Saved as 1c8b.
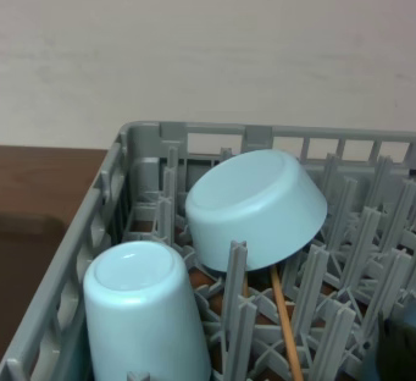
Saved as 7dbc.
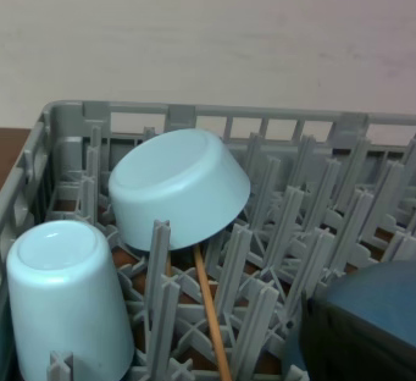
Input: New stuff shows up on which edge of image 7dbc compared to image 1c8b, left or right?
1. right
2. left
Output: 1.
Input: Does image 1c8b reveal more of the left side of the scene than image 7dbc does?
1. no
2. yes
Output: 2.
